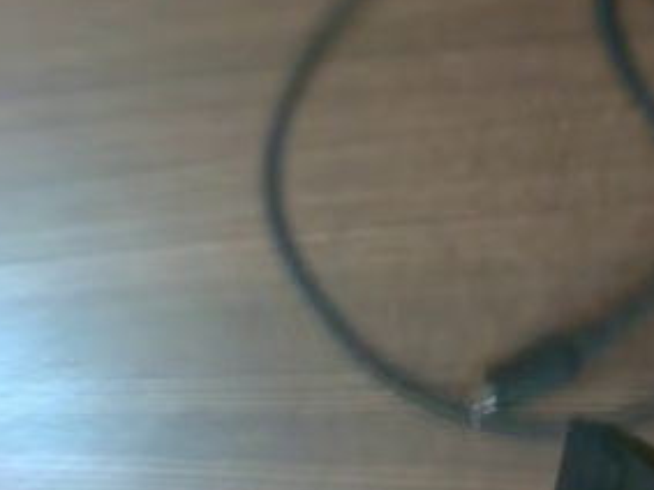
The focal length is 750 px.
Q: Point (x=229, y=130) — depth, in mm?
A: Roughly 259 mm from the viewpoint.
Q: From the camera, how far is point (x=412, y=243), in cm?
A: Approximately 23.9 cm.
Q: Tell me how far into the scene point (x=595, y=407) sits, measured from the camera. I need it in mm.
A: I'd say 222 mm.
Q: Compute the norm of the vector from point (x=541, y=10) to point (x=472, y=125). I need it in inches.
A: I get 1.7 in.
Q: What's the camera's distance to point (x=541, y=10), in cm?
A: Point (x=541, y=10) sits about 24.1 cm away.
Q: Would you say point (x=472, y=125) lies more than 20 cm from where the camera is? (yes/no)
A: yes
